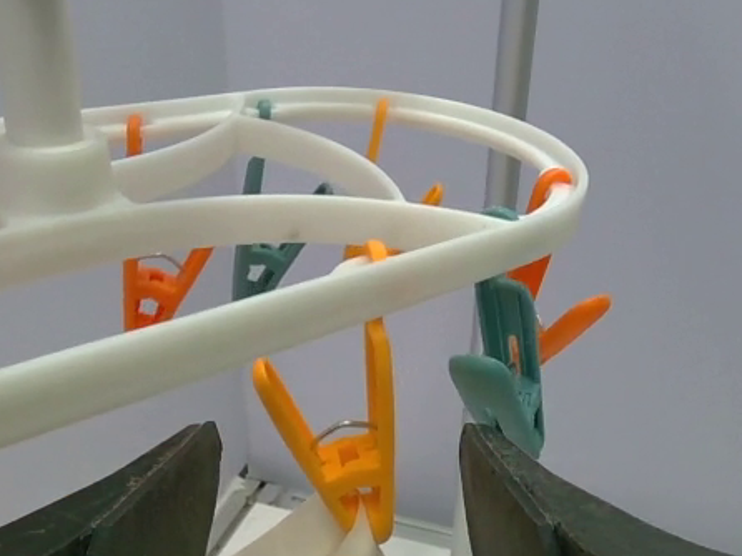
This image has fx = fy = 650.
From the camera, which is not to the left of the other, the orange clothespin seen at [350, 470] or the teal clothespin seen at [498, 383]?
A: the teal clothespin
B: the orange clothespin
A
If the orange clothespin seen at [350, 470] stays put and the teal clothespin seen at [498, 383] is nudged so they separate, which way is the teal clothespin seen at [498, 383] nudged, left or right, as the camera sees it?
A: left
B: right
B
